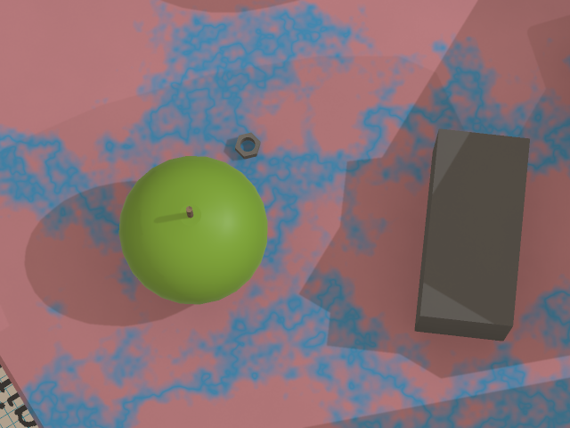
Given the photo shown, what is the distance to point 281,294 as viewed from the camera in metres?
0.852

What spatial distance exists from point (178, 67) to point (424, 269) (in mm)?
145

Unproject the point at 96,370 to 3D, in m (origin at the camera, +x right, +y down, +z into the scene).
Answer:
(-0.079, 0.065, 0.845)

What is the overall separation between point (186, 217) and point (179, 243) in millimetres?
11

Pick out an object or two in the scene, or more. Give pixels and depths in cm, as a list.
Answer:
- block [472, 234]: 81.8 cm

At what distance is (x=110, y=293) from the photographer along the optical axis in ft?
2.797

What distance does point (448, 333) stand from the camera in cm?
84.3

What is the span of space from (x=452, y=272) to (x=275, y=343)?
0.277 ft

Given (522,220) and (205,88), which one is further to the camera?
(205,88)

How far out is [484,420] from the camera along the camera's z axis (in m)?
0.840

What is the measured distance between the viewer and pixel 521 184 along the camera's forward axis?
0.823 metres

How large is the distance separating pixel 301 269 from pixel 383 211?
43 mm

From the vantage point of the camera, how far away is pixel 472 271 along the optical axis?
0.815 m

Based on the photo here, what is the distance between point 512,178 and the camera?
2.702 feet

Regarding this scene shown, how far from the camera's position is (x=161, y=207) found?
0.804m

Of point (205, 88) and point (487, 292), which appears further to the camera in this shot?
point (205, 88)

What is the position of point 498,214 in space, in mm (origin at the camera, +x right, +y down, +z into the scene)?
(87, 0, 820)
